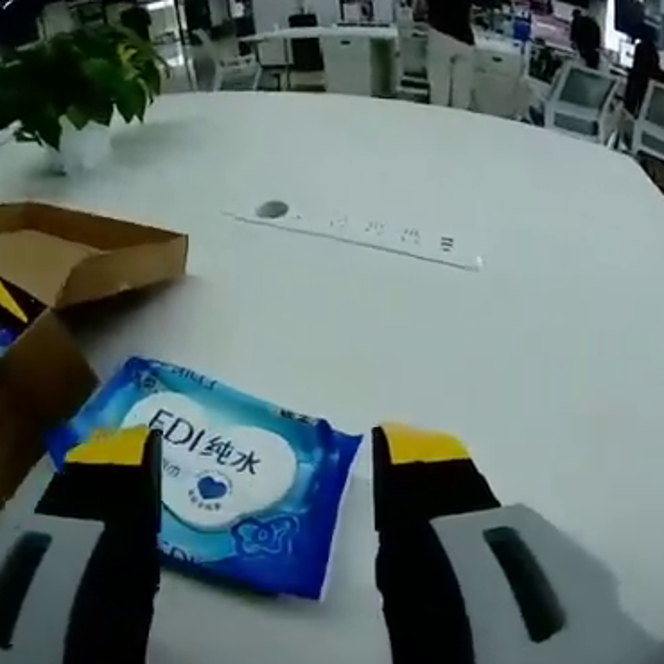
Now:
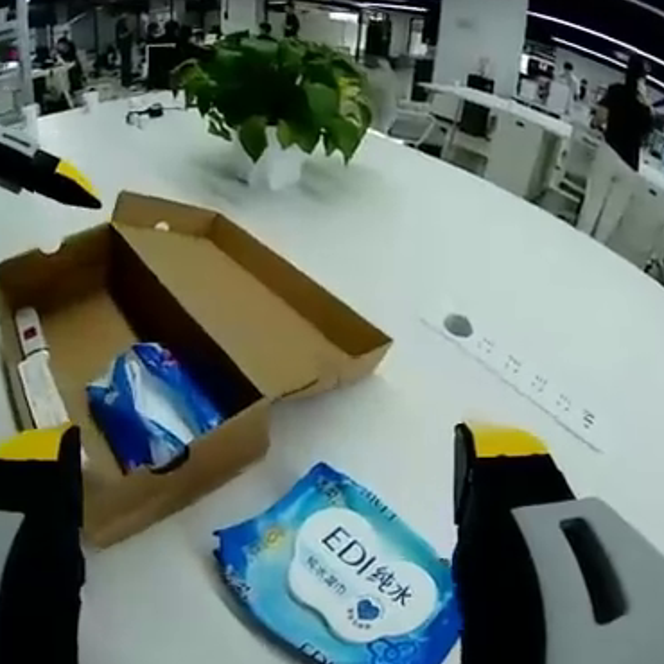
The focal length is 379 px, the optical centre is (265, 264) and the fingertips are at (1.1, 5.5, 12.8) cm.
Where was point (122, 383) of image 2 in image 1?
out of view
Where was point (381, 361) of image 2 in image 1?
[187, 260]
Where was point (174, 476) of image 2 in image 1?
out of view
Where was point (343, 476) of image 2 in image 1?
[152, 361]
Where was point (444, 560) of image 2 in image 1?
[290, 413]
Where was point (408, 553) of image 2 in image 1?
[243, 417]
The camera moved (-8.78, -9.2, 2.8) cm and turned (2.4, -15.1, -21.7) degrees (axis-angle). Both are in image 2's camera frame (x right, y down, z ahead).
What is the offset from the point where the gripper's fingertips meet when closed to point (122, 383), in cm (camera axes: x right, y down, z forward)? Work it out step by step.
Same point in image 1: out of view, so can't triangulate
Estimated depth ≈ 27.1 cm
Right of the camera ≈ -11.2 cm
Down from the camera ≈ 9.3 cm
From the fingertips = (right, down, depth) - fingertips = (-11.2, 9.3, 27.1) - (1.1, 5.5, 12.8) = (-12.3, 3.8, 14.3) cm
Would the fingertips close on that exact spot? no
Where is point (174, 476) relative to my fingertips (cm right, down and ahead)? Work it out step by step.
Same point in image 1: out of view, so can't triangulate
Estimated depth ≈ 20.5 cm
Right of the camera ≈ -5.7 cm
Down from the camera ≈ 13.3 cm
From the fingertips = (right, down, depth) - fingertips = (-5.7, 13.3, 20.5) - (1.1, 5.5, 12.8) = (-6.8, 7.8, 7.7) cm
Would the fingertips close on that exact spot? no
